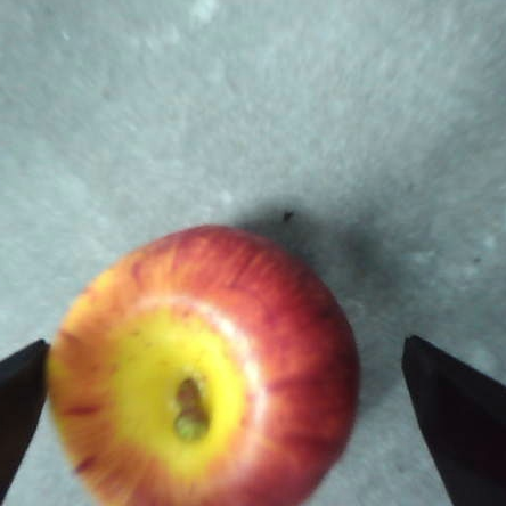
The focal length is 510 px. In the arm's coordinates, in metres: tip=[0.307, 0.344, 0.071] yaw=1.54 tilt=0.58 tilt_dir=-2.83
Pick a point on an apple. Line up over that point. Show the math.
Apple: at (205, 383)
Spot straight below the gripper: (231, 354)
Gap right in the image ~ -0.002 m
Gap up in the image ~ -0.005 m
Image right, in the arm's axes = (cos(yaw), sin(yaw)) = (cos(1.54), sin(1.54)) = (0.031, 1.000)
Image up, in the arm's axes = (-sin(yaw), cos(yaw)) = (-1.000, 0.031)
Move = gap right * image right + gap up * image up = -0.002 * (0.031, 1.000) + (-0.005) * (-1.000, 0.031) = (0.005, -0.002) m
Goal = tip + move = (0.307, 0.344) + (0.005, -0.002) = (0.312, 0.342) m
Length of the move = sqrt(0.005**2 + (-0.002)**2) = 0.005 m
Lined up before moving (within 0.02 m)? 0.005 < 0.02, so yes
